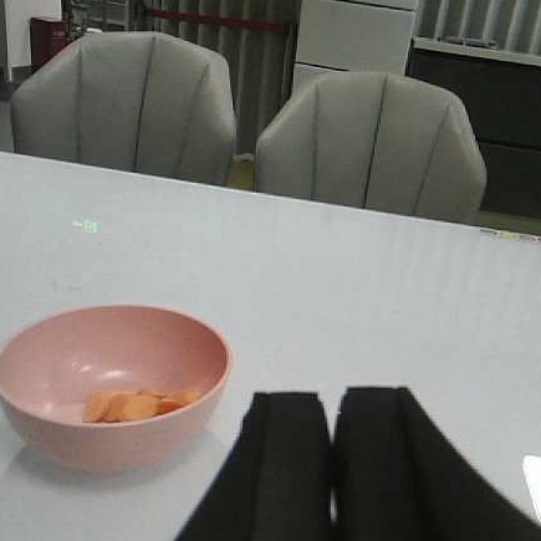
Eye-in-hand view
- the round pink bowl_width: 127 mm
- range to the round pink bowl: 396 mm
